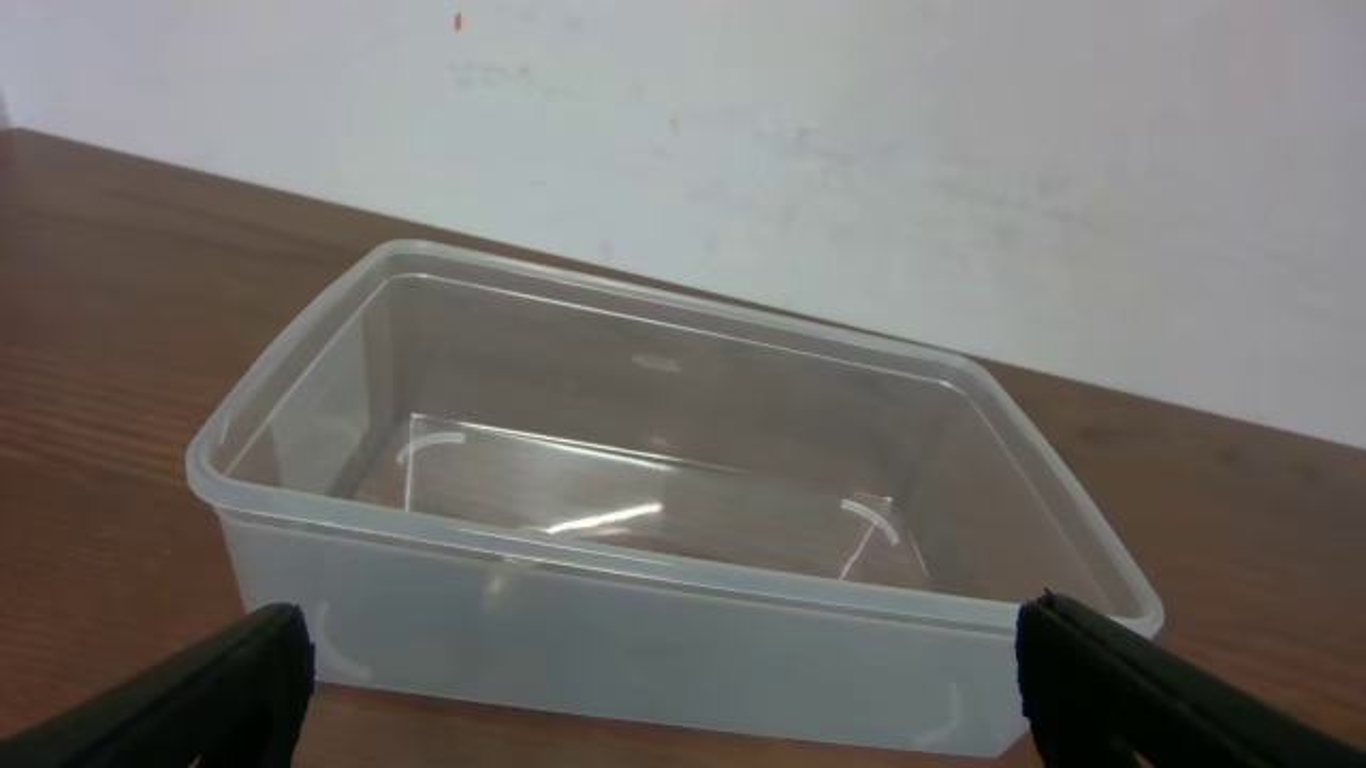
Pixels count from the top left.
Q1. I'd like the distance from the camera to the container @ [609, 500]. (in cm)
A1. It's about 36.4 cm away.

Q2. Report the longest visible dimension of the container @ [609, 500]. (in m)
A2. I make the container @ [609, 500] about 0.312 m.

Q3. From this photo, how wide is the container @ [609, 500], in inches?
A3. About 7.7 in.

